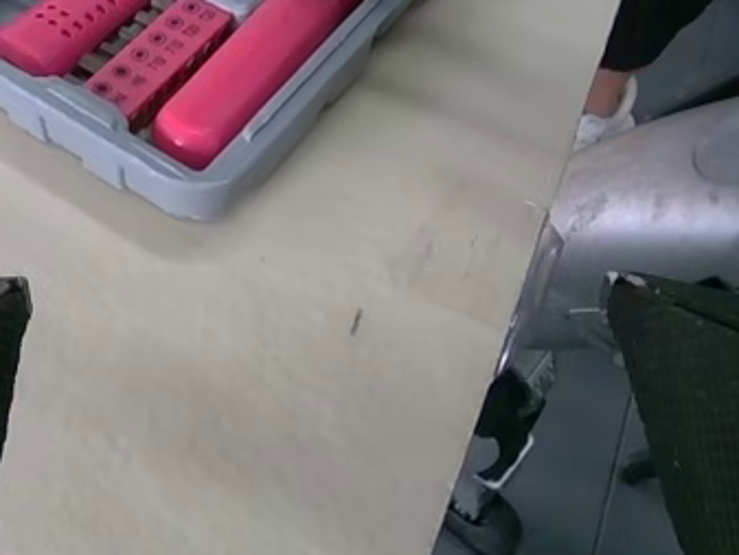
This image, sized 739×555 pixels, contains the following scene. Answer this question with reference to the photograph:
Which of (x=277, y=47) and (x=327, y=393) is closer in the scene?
(x=327, y=393)

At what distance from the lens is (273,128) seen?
210 mm

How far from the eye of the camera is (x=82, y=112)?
19.8 centimetres

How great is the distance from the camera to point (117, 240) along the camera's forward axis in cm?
20.7

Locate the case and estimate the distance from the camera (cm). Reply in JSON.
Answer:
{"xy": [25, 104], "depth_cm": 20.2}

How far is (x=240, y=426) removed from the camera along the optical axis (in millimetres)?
189

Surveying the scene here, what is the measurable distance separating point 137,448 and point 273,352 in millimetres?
38

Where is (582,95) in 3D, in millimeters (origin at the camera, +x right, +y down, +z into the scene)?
(64, -55, 267)

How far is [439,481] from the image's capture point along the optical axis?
19.3 centimetres

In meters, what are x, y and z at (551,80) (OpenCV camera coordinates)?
(0.055, -0.060, 0.268)

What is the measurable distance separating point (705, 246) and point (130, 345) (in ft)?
0.875

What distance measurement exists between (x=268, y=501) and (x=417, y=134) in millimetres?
114

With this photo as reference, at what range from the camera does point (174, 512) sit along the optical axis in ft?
0.578

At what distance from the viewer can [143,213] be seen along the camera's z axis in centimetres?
21.2

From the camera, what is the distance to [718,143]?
0.386 m

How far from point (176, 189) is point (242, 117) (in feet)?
0.093

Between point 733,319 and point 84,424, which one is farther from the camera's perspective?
point 84,424

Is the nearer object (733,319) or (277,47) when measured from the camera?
(733,319)
